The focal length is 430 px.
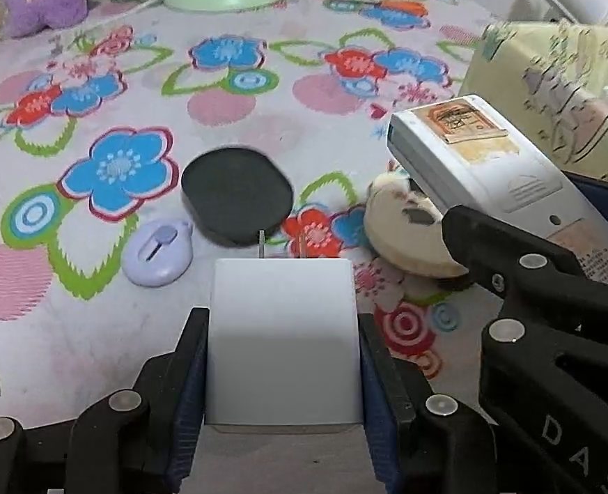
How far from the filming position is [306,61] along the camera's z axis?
36.5 centimetres

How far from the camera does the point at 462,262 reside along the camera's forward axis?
0.426ft

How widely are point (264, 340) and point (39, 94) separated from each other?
36.9cm

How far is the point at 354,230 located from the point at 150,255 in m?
0.11

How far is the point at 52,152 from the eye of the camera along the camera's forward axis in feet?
0.90

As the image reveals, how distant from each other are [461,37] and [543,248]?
0.43m

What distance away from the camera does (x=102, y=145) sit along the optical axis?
0.28 metres

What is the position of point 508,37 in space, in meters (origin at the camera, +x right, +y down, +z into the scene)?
(0.117, -0.114, 0.199)

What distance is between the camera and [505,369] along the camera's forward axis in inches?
2.63

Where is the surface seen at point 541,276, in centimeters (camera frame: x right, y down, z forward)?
(5.3, 0.7, 8.6)

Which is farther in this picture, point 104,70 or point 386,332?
point 104,70

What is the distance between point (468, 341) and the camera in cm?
19.6

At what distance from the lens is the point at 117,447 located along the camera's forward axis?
64 millimetres

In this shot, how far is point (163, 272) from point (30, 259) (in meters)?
0.09

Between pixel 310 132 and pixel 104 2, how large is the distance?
0.45 m

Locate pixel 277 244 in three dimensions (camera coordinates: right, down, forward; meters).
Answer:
(-0.014, -0.001, 0.230)

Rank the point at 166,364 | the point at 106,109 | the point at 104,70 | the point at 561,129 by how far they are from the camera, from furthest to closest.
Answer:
1. the point at 104,70
2. the point at 106,109
3. the point at 561,129
4. the point at 166,364

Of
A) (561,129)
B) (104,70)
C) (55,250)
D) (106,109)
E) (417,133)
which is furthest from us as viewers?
(104,70)

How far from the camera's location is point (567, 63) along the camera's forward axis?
256mm

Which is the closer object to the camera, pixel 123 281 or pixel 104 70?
pixel 123 281

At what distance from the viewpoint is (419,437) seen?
0.243 feet

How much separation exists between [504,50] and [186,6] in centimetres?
40.3
